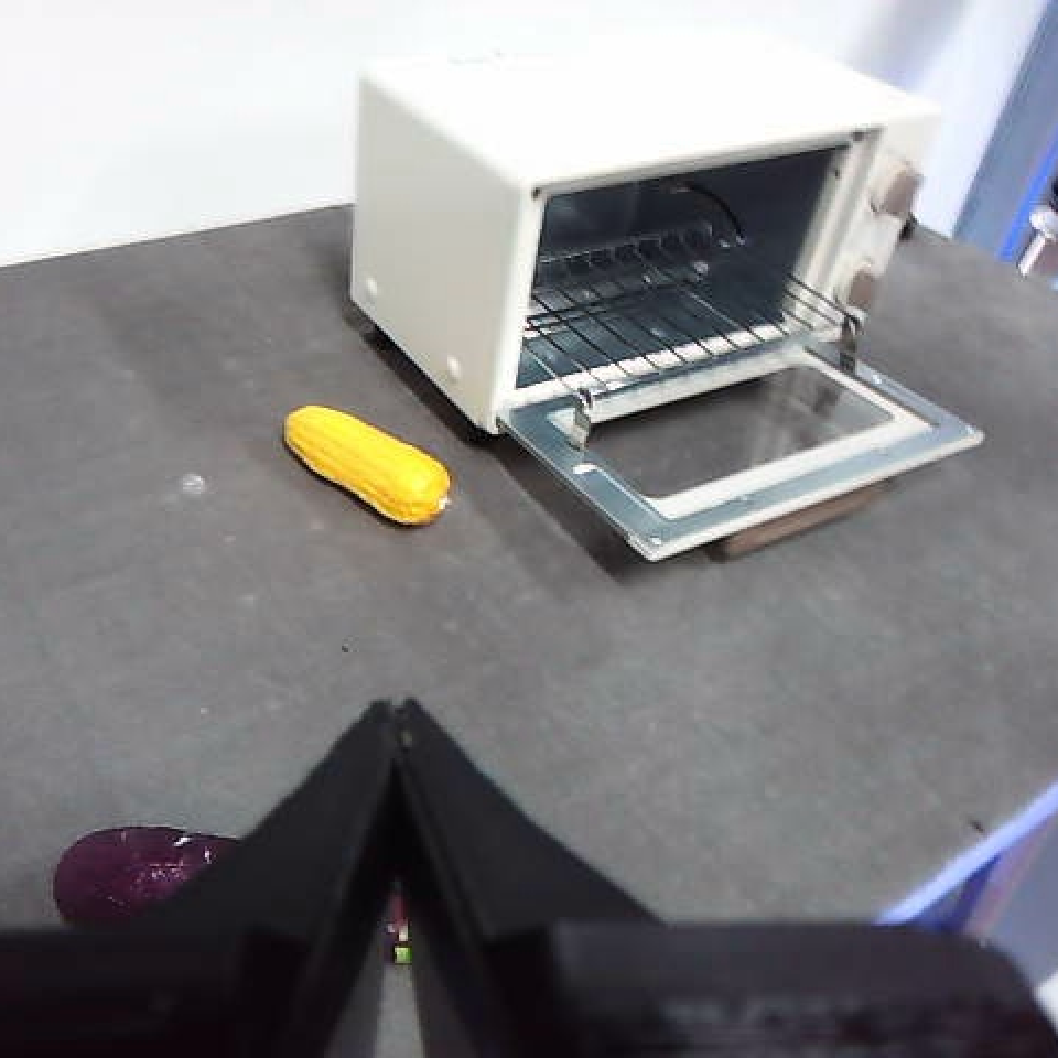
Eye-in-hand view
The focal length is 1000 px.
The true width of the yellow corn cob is 0.041 metres.
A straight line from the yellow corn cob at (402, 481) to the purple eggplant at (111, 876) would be 0.293 metres long.
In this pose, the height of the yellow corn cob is 0.040 metres.
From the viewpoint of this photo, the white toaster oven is 0.834 metres away.
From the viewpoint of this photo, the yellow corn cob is 0.609 metres away.
